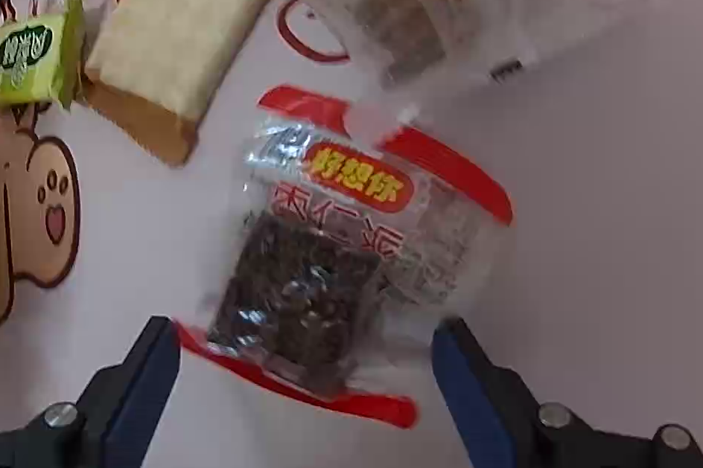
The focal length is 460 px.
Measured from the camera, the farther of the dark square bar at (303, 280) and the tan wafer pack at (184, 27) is the tan wafer pack.
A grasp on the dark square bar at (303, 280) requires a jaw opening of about 3.7 cm.
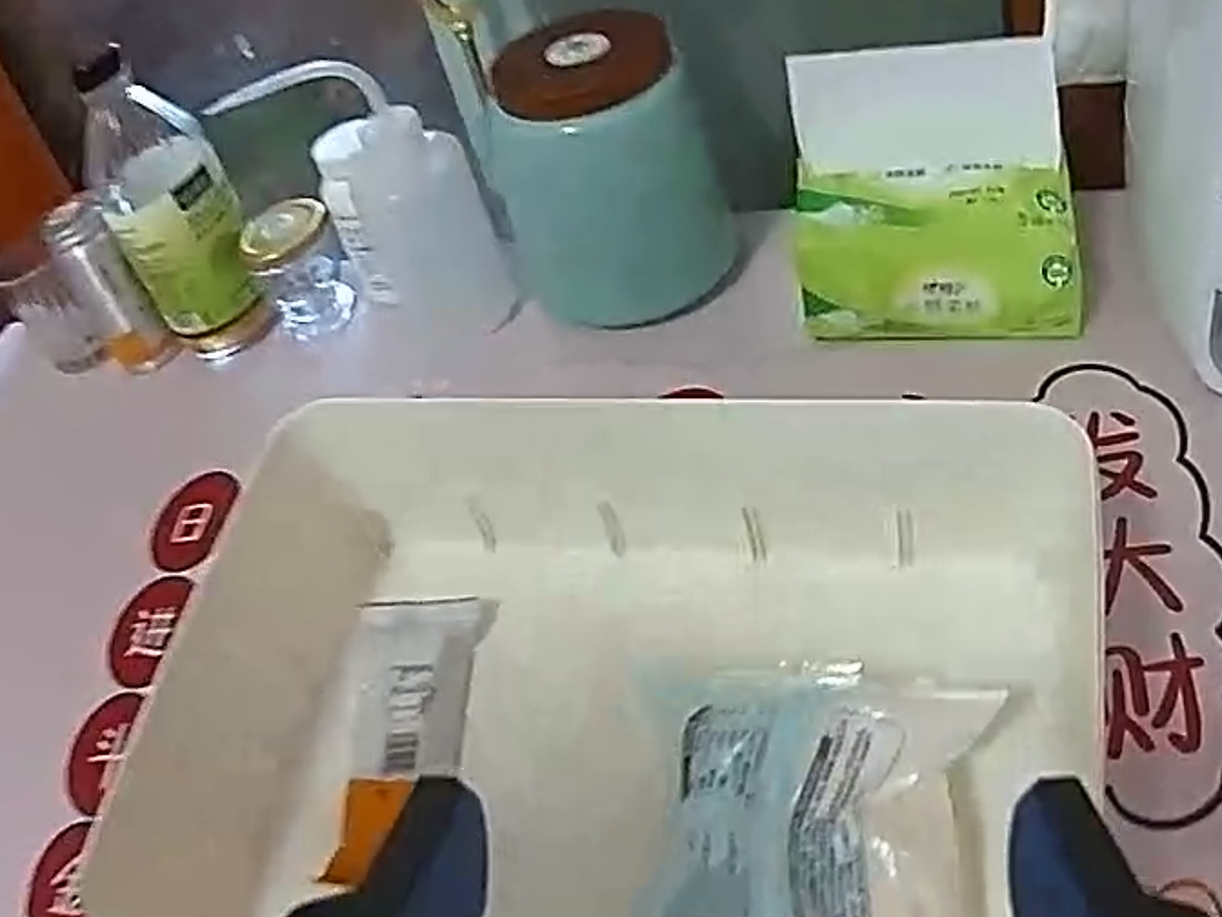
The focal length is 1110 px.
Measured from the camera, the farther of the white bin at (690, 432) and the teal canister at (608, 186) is the teal canister.
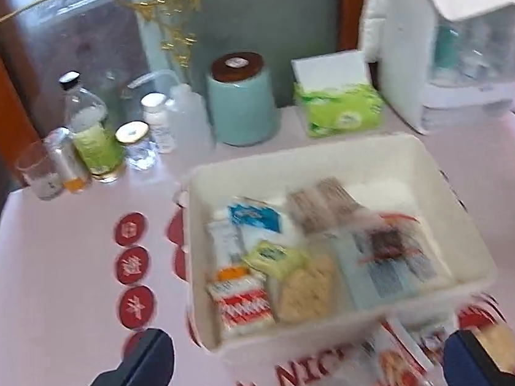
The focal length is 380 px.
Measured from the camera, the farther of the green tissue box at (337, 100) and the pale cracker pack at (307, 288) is the green tissue box.
